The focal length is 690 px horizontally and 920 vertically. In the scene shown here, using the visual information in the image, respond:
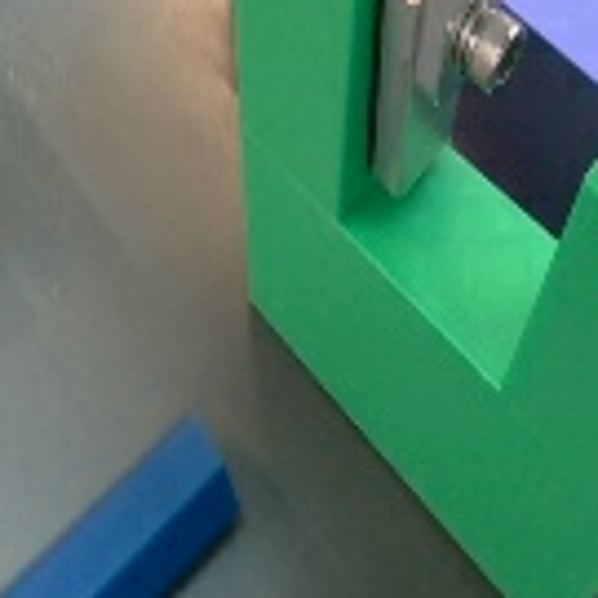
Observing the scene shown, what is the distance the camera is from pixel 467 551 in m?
0.17

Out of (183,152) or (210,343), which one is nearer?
(210,343)

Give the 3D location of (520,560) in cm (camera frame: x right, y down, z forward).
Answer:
(5.0, 4.4, 15.7)

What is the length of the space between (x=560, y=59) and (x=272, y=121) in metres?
0.07

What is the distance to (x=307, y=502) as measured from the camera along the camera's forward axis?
17.6 centimetres

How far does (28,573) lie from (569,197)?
15.1cm

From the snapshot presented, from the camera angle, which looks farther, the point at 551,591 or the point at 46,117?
the point at 46,117

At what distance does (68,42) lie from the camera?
9.16 inches

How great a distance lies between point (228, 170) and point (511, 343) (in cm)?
10.7

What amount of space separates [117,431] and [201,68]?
0.323 feet

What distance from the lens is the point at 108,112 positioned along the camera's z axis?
22.2cm

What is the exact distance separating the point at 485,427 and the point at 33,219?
0.14 metres

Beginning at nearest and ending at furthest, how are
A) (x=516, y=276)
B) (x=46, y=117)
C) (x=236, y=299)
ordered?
(x=516, y=276)
(x=236, y=299)
(x=46, y=117)

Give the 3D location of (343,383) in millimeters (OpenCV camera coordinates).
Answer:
(11, 16, 179)

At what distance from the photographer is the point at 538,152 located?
18.9cm

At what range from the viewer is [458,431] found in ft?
0.49

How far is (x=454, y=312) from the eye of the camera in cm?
14.0

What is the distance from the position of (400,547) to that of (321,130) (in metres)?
0.08

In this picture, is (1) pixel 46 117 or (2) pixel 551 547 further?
(1) pixel 46 117

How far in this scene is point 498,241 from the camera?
0.482 feet

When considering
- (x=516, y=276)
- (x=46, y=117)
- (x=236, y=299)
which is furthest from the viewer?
(x=46, y=117)

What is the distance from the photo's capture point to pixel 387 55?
122 mm

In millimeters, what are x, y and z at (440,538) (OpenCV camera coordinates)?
(35, 44, 174)
